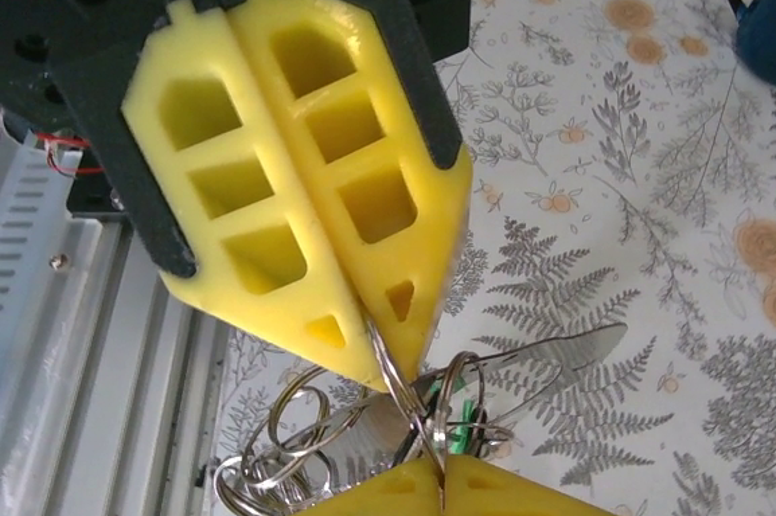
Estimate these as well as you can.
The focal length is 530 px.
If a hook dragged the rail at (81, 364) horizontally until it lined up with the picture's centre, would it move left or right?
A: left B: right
B: right
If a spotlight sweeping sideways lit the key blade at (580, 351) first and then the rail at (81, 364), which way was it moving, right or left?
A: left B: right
A: left
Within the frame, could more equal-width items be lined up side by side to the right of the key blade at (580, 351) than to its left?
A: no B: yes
A: no
